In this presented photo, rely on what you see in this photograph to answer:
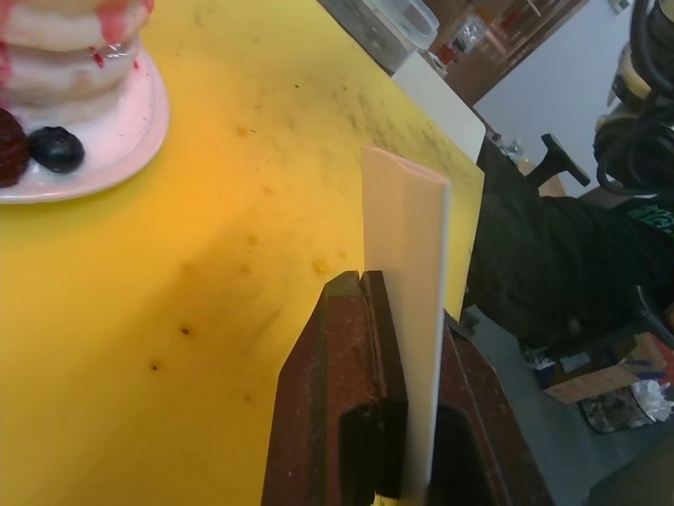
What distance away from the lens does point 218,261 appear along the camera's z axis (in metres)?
0.14

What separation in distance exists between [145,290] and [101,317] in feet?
0.05

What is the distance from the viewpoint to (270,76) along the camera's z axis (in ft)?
0.76

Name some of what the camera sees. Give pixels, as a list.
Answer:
- matchbox [405,264]

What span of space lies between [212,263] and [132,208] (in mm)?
31

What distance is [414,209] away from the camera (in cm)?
6.2

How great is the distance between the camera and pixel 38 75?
0.11 m

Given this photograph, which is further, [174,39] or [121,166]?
[174,39]

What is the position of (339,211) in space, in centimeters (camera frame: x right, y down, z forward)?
(0.0, -2.1, 20.8)

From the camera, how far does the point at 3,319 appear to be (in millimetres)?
96

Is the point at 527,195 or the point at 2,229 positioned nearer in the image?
the point at 2,229

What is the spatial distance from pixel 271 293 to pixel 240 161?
0.06 m

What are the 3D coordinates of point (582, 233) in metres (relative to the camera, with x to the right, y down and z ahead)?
(0.569, -0.045, 0.961)

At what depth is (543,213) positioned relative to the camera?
0.98 meters

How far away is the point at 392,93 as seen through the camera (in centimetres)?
34.2

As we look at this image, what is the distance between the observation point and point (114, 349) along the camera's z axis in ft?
0.35

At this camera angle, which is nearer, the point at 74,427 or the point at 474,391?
the point at 474,391

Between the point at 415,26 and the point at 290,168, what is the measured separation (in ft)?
1.04
